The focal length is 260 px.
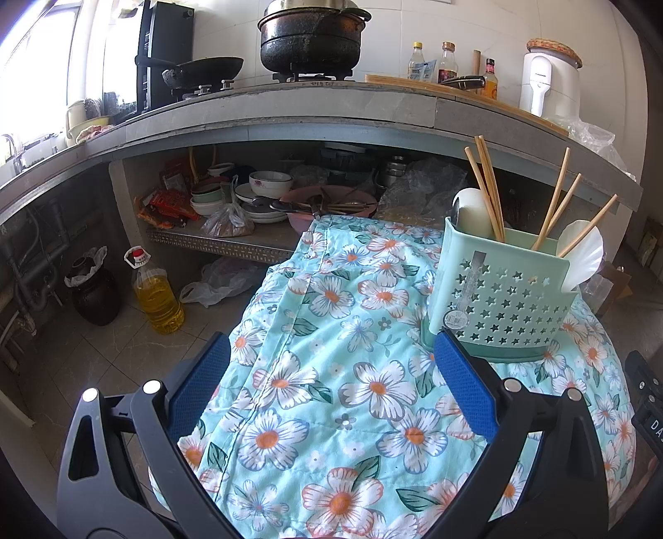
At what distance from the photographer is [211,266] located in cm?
108.4

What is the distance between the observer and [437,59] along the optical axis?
0.56 meters

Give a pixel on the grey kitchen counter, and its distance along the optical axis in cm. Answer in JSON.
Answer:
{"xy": [290, 112], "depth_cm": 39.2}

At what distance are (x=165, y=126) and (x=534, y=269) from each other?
0.73 metres

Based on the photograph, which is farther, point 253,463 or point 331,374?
point 331,374

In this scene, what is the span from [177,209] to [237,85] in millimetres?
615

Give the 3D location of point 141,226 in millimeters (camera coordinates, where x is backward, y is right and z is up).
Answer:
(-741, -712, 137)

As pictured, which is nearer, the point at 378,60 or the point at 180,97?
the point at 180,97

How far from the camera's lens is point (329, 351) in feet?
0.85

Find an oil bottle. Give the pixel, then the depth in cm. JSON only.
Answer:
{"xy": [156, 294], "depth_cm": 75.3}

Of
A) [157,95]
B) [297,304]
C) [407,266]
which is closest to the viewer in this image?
[297,304]

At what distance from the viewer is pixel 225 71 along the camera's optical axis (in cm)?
58.8

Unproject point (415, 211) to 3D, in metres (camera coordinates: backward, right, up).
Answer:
(-0.620, 0.211, 0.133)

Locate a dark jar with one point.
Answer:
(95, 294)

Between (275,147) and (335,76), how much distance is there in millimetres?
437

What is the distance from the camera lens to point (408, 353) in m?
0.26

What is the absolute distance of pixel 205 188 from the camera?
31.47 inches

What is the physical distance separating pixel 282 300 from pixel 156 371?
2.516 feet

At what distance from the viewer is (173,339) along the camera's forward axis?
2.657 feet

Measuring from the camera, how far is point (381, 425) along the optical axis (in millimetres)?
195
